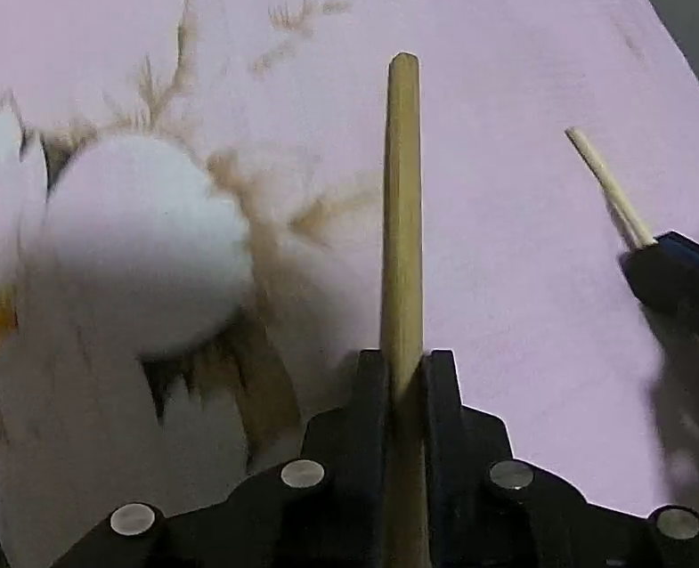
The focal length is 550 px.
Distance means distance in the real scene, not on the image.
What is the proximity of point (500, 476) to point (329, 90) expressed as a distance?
4.72 inches

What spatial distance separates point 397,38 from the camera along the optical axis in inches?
6.70

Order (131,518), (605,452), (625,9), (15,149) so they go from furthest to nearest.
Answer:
(625,9) > (605,452) > (15,149) > (131,518)

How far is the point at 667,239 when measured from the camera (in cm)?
16.1

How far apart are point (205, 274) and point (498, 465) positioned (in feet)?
0.268

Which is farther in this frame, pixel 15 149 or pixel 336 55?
pixel 336 55

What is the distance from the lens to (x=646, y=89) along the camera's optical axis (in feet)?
0.683

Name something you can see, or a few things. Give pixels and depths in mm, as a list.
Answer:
- wooden stick (402, 340): 137 mm

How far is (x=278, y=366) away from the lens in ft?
0.428

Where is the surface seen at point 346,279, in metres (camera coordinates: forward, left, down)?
(0.143, 0.001, -0.001)

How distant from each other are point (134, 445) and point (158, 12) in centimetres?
12.1

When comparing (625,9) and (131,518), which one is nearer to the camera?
(131,518)

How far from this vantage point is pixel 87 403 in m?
0.113

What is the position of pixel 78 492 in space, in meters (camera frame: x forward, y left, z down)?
(0.107, 0.061, 0.048)

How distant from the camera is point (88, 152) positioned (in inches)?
5.00

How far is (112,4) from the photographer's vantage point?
0.455ft

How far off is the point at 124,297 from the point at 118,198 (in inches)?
0.99

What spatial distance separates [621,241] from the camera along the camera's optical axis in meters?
0.176
